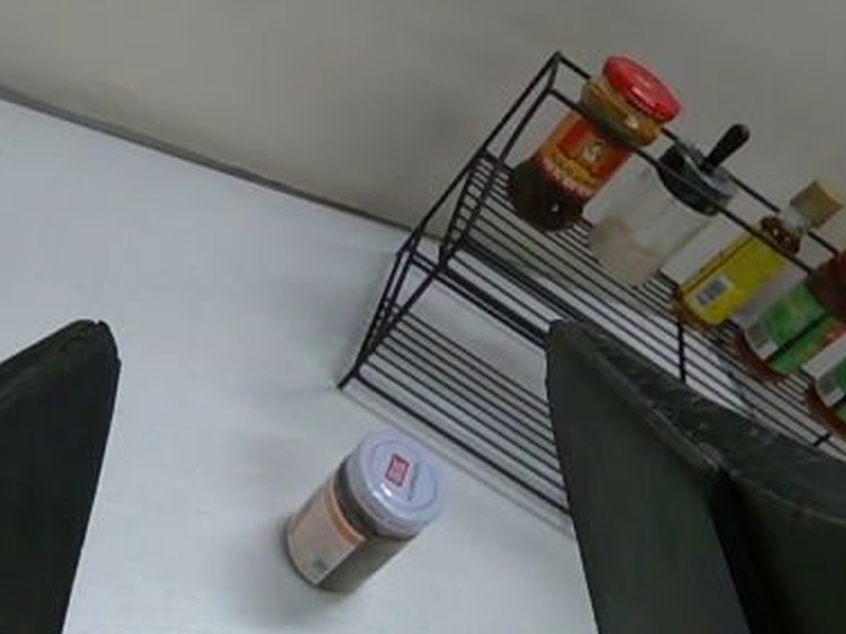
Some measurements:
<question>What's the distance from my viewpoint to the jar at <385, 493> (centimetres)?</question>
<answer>48.6 centimetres</answer>
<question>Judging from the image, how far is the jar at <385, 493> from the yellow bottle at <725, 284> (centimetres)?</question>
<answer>35.6 centimetres</answer>
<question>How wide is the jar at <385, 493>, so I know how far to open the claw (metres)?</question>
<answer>0.059 metres</answer>
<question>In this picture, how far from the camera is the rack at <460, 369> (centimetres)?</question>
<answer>74.8 centimetres</answer>
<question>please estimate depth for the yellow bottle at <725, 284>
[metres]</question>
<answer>0.690 metres</answer>
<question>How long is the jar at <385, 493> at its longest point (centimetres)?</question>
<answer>10.8 centimetres</answer>
